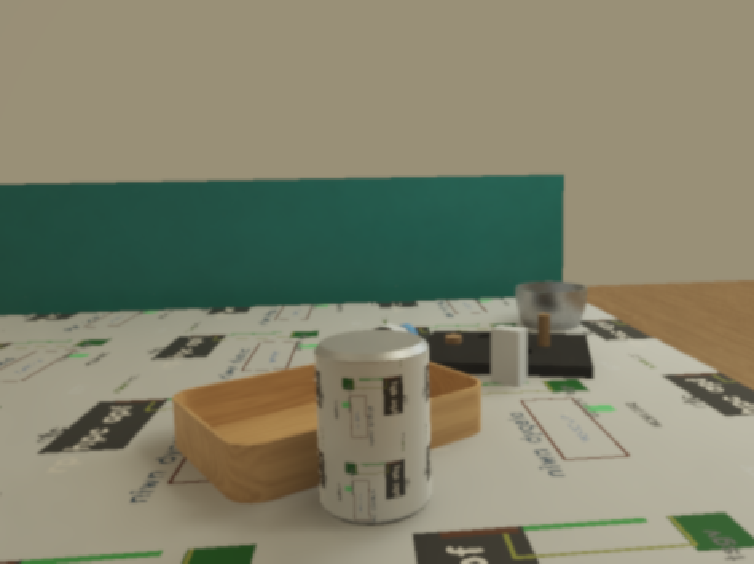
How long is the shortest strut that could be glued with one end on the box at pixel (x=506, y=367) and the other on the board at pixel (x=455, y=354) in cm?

0.8 cm.

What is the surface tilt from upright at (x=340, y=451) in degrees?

0 deg.

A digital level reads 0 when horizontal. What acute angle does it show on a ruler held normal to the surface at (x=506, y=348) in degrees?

0 deg.

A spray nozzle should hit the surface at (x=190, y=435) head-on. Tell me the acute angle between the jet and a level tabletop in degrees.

0 deg.

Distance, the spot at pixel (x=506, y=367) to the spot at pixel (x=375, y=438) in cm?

31.1 cm.

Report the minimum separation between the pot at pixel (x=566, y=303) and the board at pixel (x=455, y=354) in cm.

6.6 cm.

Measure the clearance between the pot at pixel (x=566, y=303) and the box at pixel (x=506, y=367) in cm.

23.3 cm.

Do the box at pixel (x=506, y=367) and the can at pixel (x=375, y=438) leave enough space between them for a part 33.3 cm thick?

No.

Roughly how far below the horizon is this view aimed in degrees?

8 deg.

